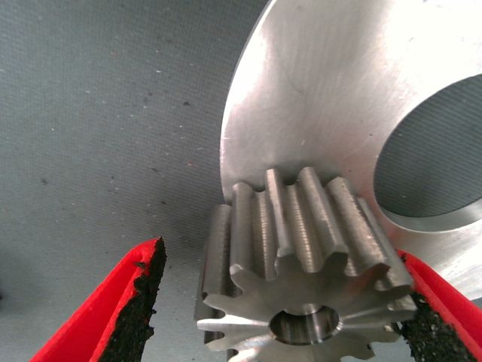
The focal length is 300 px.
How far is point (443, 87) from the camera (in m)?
0.078
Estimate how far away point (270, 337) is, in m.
0.074
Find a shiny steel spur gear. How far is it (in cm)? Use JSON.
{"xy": [305, 283], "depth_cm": 6.4}
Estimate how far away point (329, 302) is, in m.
0.068
